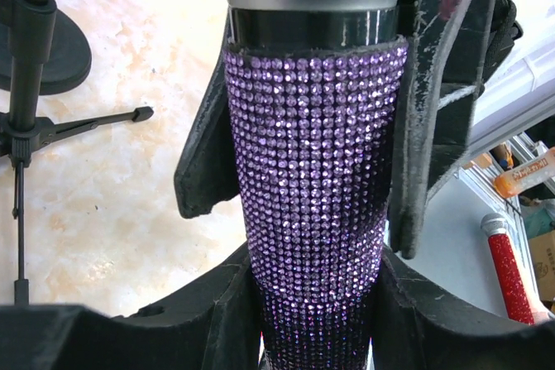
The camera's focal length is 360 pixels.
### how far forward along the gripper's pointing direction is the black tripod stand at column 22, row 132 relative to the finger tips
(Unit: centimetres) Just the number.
11.5

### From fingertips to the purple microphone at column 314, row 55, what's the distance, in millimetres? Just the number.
96

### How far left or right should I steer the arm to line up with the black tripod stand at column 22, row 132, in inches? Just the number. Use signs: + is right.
-8.1

